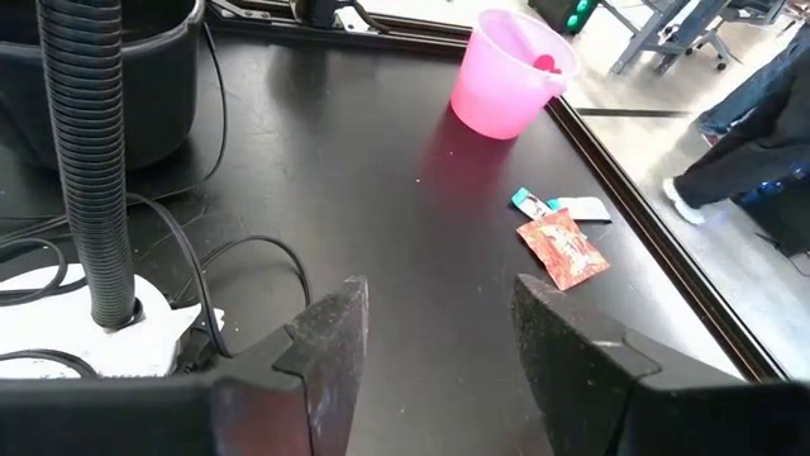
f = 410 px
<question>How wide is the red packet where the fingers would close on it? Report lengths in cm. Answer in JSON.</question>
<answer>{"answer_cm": 8.2}</answer>
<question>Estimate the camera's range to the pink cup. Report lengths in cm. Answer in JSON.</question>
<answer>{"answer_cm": 50.1}</answer>
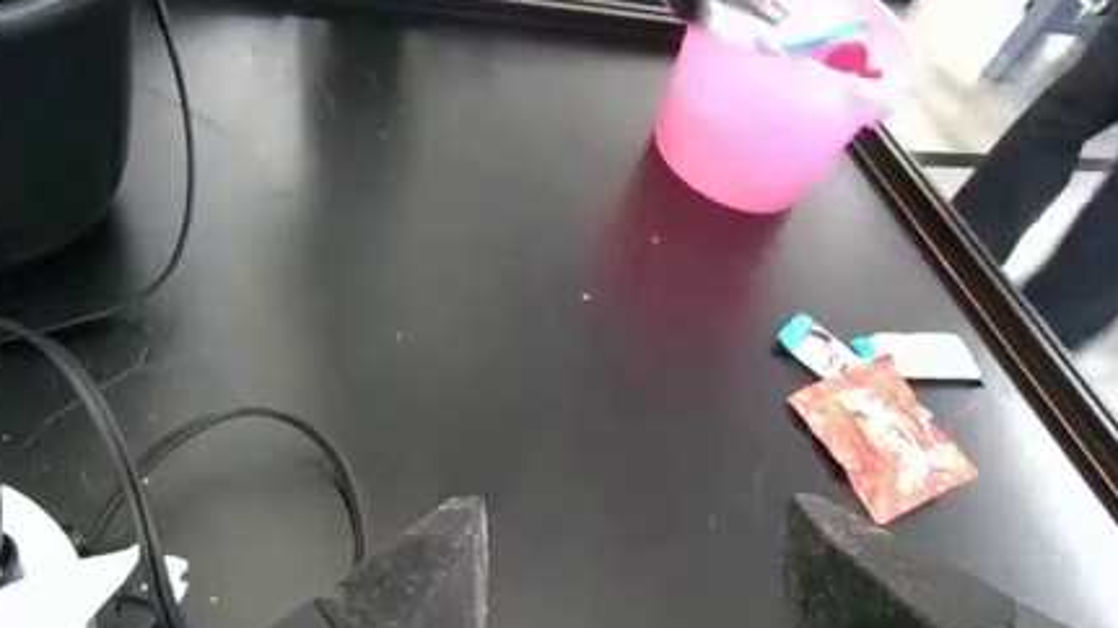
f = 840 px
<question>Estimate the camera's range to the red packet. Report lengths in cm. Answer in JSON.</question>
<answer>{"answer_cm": 45.0}</answer>
